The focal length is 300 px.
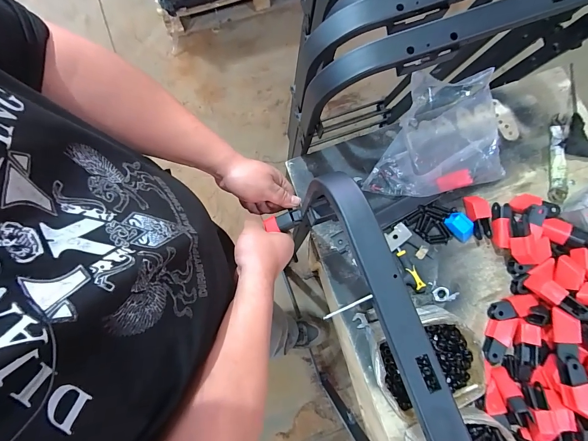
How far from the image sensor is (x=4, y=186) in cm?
19.0

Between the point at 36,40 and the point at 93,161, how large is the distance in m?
0.13

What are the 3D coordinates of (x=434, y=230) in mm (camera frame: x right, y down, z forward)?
(272, 18, 590)

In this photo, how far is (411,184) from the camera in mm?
582

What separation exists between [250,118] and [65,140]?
1337 millimetres

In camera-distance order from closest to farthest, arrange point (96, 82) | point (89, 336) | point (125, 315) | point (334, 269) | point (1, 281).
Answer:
point (1, 281) → point (89, 336) → point (125, 315) → point (96, 82) → point (334, 269)

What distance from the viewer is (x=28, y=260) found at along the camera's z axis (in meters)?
0.19

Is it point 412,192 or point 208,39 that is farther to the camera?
point 208,39

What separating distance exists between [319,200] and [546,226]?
18.89 inches

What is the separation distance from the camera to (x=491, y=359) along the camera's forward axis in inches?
21.31

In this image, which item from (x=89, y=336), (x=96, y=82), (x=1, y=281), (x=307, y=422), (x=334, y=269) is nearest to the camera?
(x=1, y=281)

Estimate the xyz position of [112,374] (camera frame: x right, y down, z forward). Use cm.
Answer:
(-12.4, 10.6, 20.8)

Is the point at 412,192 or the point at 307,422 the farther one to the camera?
the point at 307,422

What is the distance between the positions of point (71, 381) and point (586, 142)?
86.5cm

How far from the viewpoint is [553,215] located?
1.885 ft

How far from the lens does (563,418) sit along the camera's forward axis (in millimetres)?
487

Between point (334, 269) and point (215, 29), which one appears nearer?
point (334, 269)

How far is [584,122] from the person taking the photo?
62.3 cm

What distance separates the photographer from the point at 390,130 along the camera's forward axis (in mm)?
636

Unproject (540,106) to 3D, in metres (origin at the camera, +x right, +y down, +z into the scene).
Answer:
(0.523, -0.242, 0.645)

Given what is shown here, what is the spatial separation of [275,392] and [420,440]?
90.6cm

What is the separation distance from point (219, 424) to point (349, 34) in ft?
1.39

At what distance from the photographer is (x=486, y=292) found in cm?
57.7
